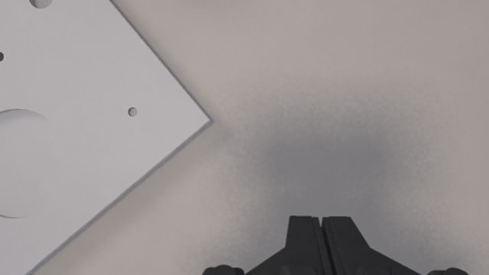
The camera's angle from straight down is 3 degrees.
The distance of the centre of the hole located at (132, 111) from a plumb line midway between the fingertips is 8 centimetres.
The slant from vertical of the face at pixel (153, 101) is 90 degrees.
